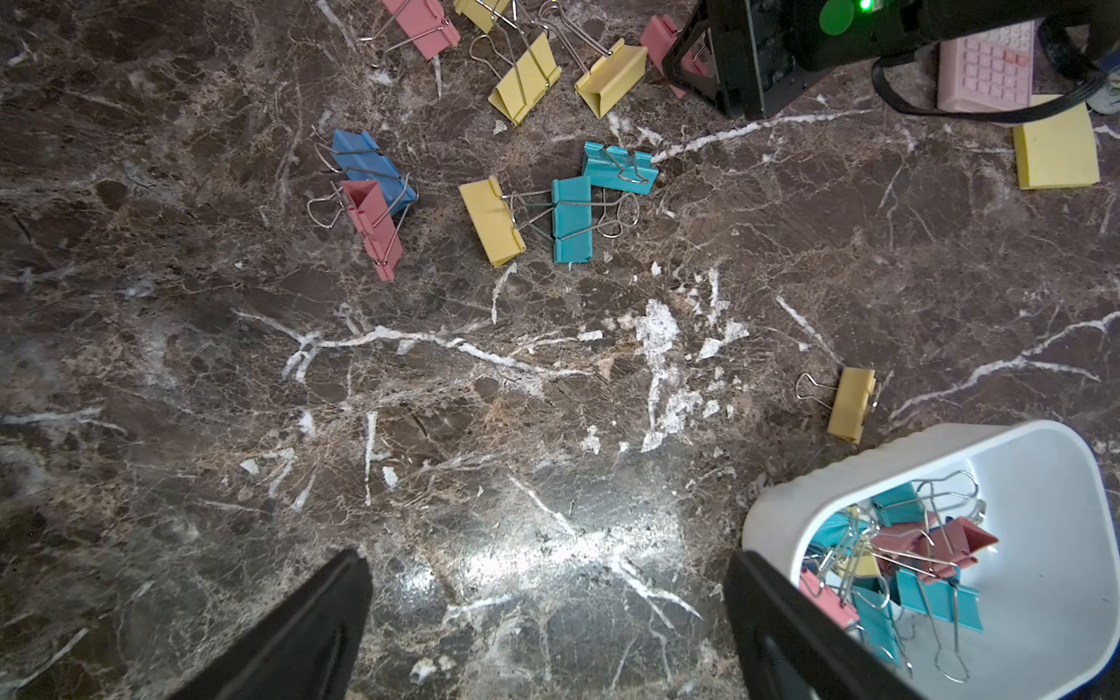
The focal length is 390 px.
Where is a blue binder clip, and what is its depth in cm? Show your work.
Location: (620, 168)
Endpoints: (583, 162), (657, 176)
Size in the image = √((657 − 583)² + (176 − 162)²) = 75 px
Physical size ≈ 5.2 cm
Distance = focal length × physical size ÷ size in the image = 390 × 5.2 ÷ 75 = 27.0 cm
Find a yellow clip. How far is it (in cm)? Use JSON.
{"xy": [487, 210], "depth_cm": 25.3}
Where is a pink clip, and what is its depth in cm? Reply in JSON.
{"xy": [426, 23], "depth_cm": 24.6}
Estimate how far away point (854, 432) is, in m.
0.29
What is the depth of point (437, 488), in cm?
25.8
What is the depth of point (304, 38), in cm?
25.7
